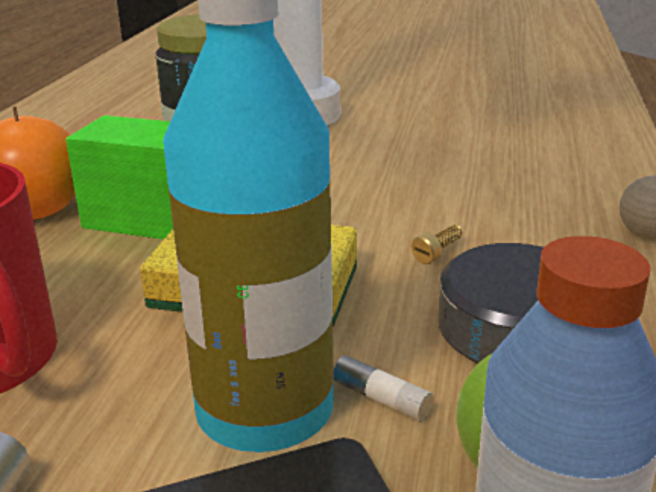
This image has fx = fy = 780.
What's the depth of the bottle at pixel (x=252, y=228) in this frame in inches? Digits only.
11.9
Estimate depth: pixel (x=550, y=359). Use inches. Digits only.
8.9
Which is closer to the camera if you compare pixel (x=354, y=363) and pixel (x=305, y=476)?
pixel (x=305, y=476)
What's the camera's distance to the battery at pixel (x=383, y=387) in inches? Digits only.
14.8
